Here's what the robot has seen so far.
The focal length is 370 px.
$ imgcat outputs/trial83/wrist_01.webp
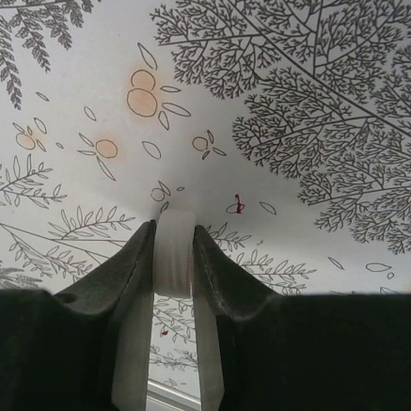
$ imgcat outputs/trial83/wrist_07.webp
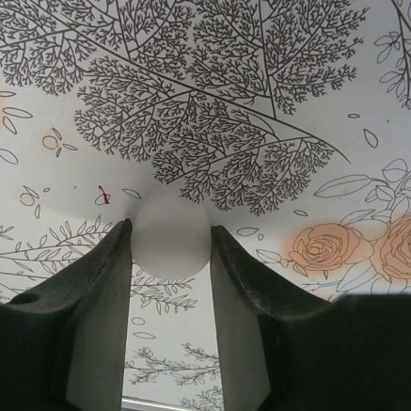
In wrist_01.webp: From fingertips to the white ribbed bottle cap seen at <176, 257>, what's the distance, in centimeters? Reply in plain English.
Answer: The white ribbed bottle cap seen at <176, 257> is located 1.3 cm from the end effector's fingertips.
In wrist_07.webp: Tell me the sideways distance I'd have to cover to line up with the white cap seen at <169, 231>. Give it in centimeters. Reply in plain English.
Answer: For the fingers to line up with the white cap seen at <169, 231>, the hand should shift 0.1 cm to the left.
